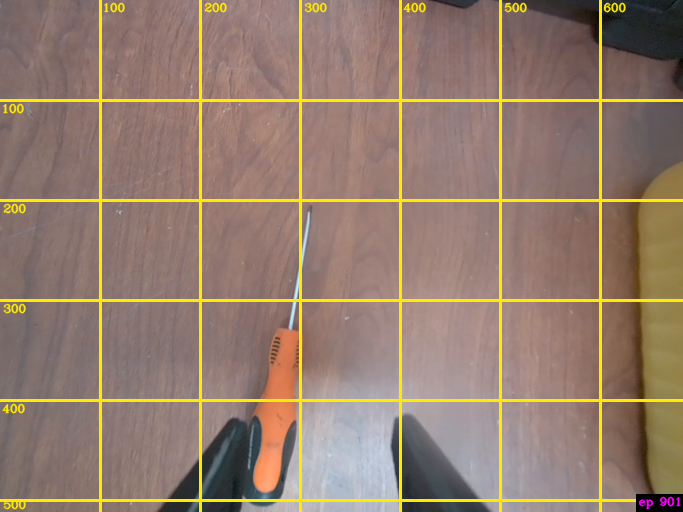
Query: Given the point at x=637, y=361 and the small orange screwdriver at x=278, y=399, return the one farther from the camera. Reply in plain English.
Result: Looks like the point at x=637, y=361.
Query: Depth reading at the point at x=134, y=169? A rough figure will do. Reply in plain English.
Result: 17 cm from the camera.
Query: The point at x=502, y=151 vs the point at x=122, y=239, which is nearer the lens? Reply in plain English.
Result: Looks like the point at x=122, y=239.
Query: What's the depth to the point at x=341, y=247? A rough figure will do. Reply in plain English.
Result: About 18 cm.
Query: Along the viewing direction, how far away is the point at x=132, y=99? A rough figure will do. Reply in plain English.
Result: Around 18 cm.
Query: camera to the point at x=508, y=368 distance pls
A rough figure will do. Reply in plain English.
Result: Estimated at 19 cm.
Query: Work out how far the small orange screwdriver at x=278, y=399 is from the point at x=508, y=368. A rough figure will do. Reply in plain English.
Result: It's about 14 cm.
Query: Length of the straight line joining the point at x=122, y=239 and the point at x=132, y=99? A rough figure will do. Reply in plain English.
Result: Roughly 9 cm in a straight line.
